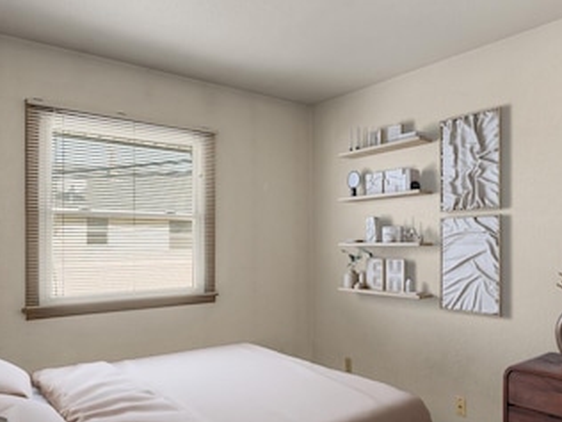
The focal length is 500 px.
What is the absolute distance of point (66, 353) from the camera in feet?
11.6

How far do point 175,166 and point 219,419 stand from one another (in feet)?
7.58

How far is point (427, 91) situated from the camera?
365cm

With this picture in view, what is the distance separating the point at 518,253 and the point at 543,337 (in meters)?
0.53

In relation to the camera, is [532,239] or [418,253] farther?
[418,253]

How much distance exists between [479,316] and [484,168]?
99 cm

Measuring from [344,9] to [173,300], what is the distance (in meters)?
2.40

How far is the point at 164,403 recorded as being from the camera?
227 centimetres

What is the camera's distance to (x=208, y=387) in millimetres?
2712

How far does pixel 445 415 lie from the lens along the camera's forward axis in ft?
11.0

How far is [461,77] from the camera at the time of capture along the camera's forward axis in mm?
3398

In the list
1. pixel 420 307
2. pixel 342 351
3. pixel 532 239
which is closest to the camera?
pixel 532 239

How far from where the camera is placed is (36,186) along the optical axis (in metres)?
3.52

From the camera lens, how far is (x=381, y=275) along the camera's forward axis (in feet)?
12.7

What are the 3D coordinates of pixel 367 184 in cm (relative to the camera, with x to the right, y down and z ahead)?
(72, -21, 403)

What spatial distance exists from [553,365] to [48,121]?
11.3 ft

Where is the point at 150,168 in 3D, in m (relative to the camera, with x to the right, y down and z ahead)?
(-0.95, -0.31, 3.98)

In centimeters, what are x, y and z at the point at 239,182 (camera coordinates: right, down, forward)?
(-32, -23, 434)

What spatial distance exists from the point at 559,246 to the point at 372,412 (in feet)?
4.88

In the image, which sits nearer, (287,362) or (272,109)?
(287,362)

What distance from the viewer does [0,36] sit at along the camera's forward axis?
3468 mm

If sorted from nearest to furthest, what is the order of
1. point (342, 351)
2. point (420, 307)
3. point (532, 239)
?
point (532, 239) → point (420, 307) → point (342, 351)
